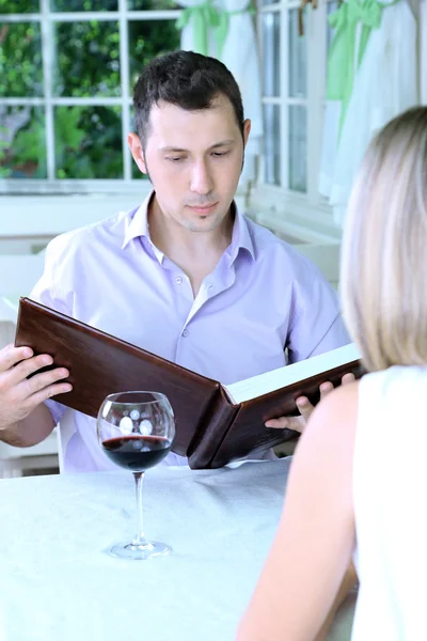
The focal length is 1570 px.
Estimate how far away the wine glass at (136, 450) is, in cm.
190.9
